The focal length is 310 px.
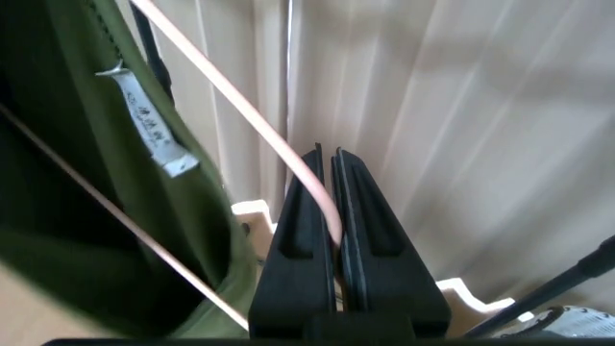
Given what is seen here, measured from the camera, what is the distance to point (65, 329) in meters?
0.939

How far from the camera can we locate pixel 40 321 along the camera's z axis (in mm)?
935

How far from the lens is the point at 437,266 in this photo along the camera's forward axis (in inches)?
41.89

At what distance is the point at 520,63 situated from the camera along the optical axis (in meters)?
0.492

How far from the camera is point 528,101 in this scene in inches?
21.12

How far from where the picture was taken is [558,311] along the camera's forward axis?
0.671 metres
